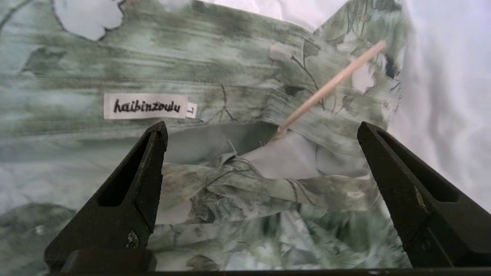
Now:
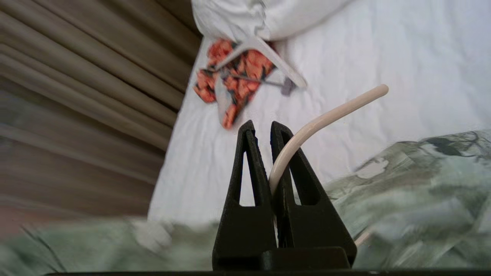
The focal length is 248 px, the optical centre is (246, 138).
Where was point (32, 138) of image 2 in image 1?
out of view
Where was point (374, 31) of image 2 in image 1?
out of view
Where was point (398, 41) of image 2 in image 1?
out of view
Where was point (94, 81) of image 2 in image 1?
out of view
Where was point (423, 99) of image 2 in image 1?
out of view
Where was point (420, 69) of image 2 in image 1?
out of view
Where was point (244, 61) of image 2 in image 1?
out of view
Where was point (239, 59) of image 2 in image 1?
out of view
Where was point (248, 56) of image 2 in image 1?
out of view
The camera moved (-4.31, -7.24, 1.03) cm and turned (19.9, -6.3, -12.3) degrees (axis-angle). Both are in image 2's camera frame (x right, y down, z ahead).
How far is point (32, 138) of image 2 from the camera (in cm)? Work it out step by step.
In image 1: out of view, so can't triangulate
Depth by eye ≈ 123.8 cm
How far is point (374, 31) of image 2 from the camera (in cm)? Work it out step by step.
In image 1: out of view, so can't triangulate
Depth by eye ≈ 48.1 cm
